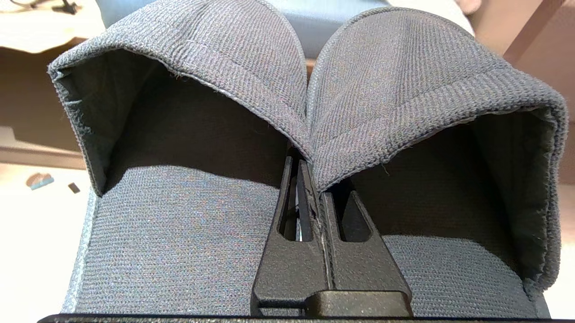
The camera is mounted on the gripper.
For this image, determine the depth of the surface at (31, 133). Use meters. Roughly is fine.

about 0.80 meters

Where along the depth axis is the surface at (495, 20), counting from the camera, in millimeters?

about 578 millimeters

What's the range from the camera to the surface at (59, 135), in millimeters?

about 803 millimeters

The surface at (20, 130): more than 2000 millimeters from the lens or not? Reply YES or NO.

NO

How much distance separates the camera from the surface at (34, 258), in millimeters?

about 661 millimeters

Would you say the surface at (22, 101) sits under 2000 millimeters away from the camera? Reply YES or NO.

YES

